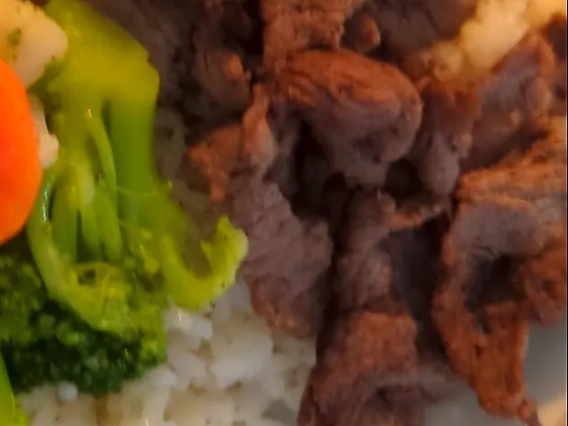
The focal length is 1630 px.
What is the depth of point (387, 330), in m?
0.323
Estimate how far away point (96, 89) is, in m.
0.322
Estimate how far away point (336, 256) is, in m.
0.331
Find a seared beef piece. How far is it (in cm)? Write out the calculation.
Position in the image: (268, 215)
Edge pixels: (254, 90), (307, 334)
Apparent size = √((307 - 254)² + (334 - 90)²) = 250 px
Real size ≈ 4.9 cm
Depth = focal length · real size / apparent size = 1630 · 4.9 / 250 = 31.9 cm
